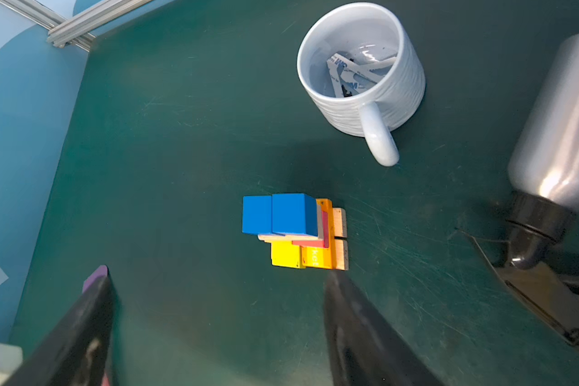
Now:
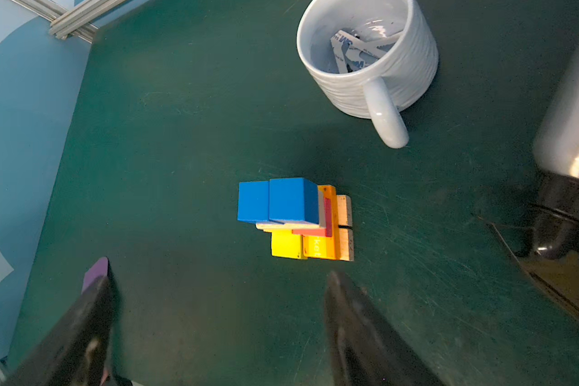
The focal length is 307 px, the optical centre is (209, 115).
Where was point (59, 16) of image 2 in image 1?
[58, 25]
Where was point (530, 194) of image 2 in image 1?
[505, 210]
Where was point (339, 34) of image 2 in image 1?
[335, 57]
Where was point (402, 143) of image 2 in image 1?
[393, 162]
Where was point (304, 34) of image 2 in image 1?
[303, 57]
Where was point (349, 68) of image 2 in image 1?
[344, 89]
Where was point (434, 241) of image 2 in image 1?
[421, 252]
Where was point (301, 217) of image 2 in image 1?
[302, 230]
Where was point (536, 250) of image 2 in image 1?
[510, 261]
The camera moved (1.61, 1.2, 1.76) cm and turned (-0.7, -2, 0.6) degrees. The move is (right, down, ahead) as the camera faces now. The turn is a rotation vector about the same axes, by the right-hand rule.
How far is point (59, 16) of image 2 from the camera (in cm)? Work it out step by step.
In image 1: (58, 25)
Lens distortion: small, but non-square pixels can throw off triangulation
Estimated depth: about 75.0 cm
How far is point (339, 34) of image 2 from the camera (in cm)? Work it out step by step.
In image 1: (335, 57)
Lens distortion: small, but non-square pixels can throw off triangulation
Estimated depth: about 31.4 cm
